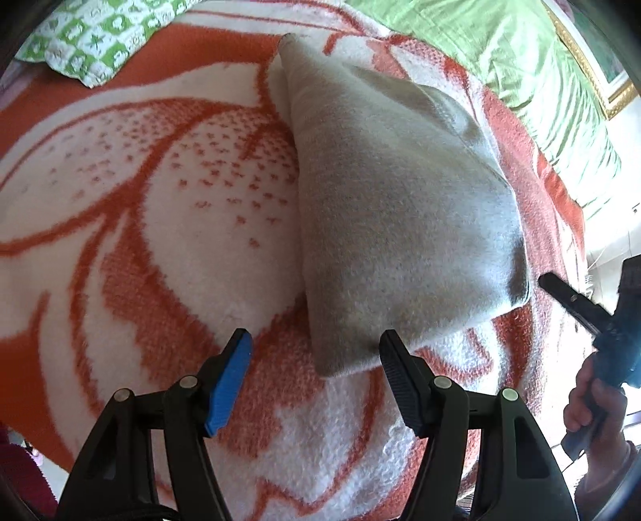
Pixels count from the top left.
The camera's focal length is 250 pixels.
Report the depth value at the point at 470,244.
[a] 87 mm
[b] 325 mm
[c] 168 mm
c
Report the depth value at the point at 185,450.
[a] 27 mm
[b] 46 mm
b
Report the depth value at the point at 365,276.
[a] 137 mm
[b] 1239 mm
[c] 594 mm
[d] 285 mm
a
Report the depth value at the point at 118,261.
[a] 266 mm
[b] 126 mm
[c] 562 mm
b
